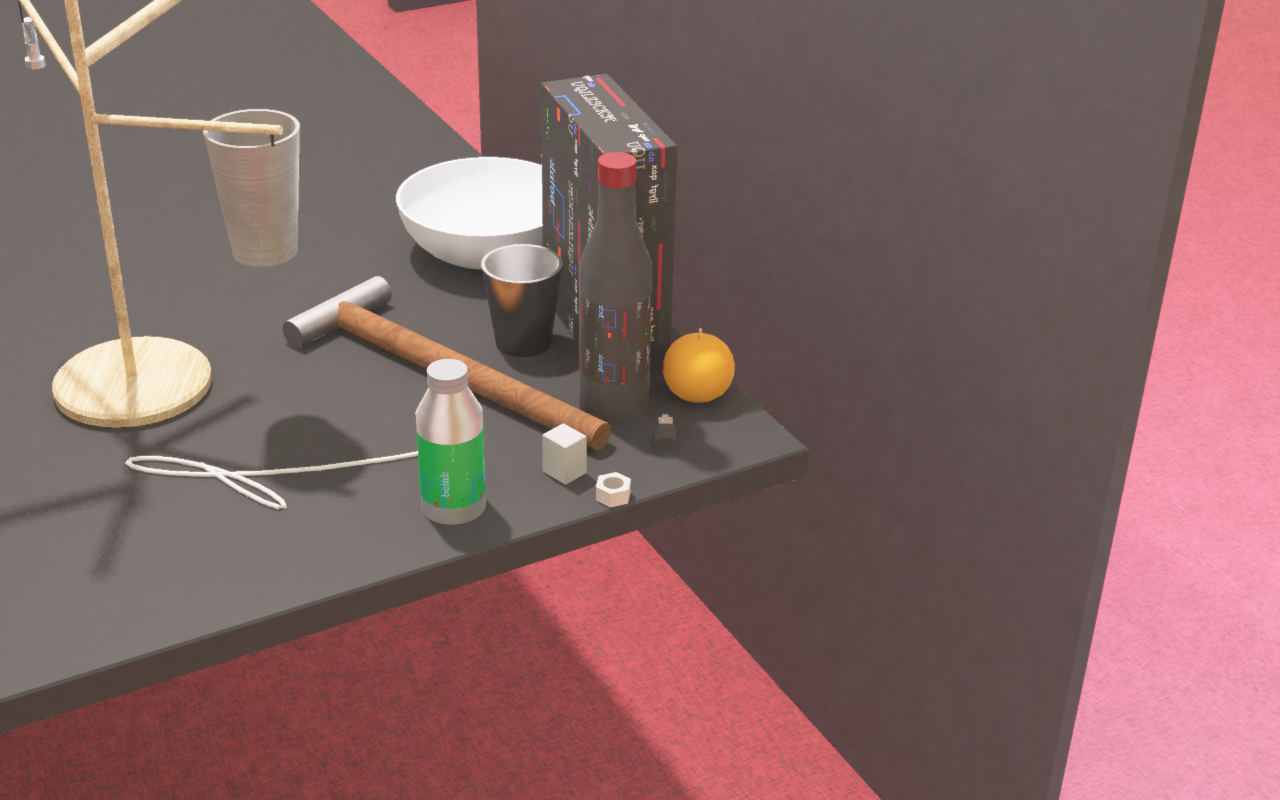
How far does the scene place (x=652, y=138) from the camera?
1.453 m

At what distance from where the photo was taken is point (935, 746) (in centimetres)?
207.9

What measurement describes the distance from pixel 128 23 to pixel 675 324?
3.742 ft

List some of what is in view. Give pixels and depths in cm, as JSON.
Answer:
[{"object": "block", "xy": [564, 453], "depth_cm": 138.9}, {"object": "hammer", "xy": [425, 351], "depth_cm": 153.2}]

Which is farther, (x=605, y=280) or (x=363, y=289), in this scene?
(x=363, y=289)

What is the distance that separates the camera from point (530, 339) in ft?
5.112

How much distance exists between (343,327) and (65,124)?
0.592m

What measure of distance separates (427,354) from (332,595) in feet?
1.018

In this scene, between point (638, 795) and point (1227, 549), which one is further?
point (1227, 549)

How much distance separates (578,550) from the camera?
8.702 ft

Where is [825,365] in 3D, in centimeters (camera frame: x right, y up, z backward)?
(22.1, 4.1, -208.3)

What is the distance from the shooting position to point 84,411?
145.8 centimetres

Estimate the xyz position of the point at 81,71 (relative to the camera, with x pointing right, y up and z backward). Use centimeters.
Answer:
(-43.2, 25.4, -135.2)

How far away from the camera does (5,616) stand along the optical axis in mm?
1256

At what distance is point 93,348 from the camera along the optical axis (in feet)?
5.057

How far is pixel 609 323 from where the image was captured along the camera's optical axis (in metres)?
1.427

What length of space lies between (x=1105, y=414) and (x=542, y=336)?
1.773 ft

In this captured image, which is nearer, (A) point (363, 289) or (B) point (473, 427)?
(B) point (473, 427)
